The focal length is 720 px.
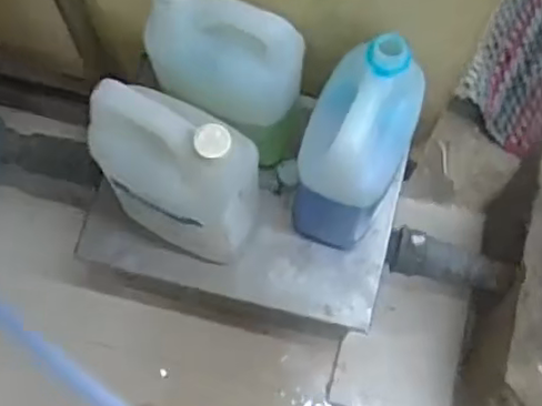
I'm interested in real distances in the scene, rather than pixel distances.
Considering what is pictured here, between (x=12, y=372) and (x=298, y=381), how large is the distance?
0.49 m

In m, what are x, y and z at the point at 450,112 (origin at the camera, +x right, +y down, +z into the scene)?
(0.335, -0.169, 1.345)

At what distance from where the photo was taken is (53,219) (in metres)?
1.26

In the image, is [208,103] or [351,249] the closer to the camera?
[208,103]

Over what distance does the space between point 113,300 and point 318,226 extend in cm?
49.3

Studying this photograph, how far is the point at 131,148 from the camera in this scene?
0.82 metres

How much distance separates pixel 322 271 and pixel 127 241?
28.5cm

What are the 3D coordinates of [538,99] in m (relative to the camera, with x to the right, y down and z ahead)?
(0.507, -0.197, 1.362)

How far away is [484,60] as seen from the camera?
1.38m

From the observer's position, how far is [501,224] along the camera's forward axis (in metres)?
1.28

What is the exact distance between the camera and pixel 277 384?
3.969 ft

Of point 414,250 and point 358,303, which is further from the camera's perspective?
point 414,250

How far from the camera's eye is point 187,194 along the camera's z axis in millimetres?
834

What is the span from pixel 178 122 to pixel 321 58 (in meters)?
0.27

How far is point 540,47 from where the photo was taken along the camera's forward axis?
137.9cm

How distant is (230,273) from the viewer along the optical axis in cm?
103.4

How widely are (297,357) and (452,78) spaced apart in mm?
535

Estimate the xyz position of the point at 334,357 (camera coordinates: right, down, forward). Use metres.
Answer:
(0.108, 0.262, 1.222)

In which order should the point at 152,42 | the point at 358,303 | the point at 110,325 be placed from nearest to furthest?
the point at 152,42 < the point at 358,303 < the point at 110,325

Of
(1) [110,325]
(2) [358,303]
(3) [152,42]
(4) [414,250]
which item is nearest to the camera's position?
(3) [152,42]

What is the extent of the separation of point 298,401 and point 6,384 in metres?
0.50

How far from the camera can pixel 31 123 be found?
1190 millimetres
